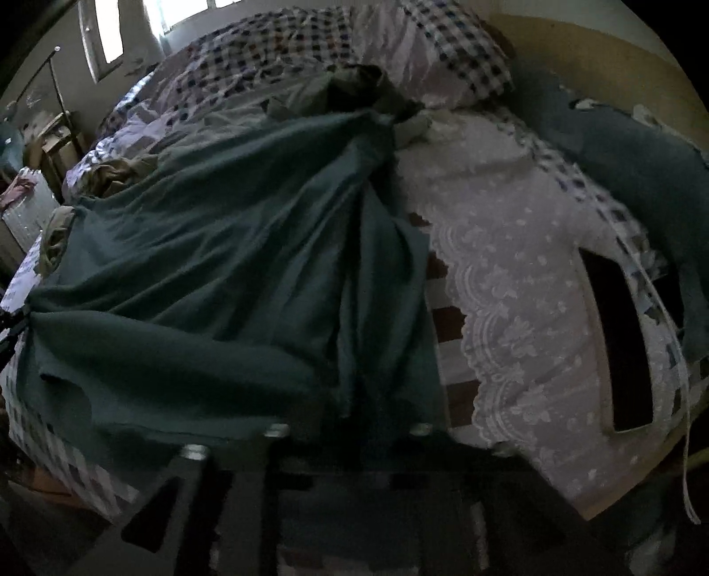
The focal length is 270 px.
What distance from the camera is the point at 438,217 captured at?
0.688ft

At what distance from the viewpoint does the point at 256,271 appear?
179 millimetres

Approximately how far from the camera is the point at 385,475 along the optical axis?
0.218 ft

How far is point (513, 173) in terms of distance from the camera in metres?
0.284

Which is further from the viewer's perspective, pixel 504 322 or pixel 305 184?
pixel 305 184

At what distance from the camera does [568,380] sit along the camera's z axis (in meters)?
0.126

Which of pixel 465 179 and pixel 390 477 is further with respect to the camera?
pixel 465 179

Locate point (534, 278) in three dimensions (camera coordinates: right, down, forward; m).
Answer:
(0.136, -0.022, 0.166)

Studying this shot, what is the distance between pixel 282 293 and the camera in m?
0.168

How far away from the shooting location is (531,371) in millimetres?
133

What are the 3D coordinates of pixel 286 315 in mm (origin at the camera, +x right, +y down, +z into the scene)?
(-37, 5, 157)

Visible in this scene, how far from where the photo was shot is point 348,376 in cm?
12.7

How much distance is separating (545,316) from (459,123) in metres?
0.430

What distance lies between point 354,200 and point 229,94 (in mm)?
640

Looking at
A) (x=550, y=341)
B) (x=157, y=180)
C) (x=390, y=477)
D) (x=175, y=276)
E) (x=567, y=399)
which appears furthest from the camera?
(x=157, y=180)

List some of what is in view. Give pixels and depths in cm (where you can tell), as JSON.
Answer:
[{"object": "dark slab", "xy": [621, 345]}, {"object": "lace cover", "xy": [523, 266]}, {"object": "garment", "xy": [213, 266], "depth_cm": 18.7}]

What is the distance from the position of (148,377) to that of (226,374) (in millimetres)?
55

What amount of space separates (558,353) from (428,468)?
13.4cm
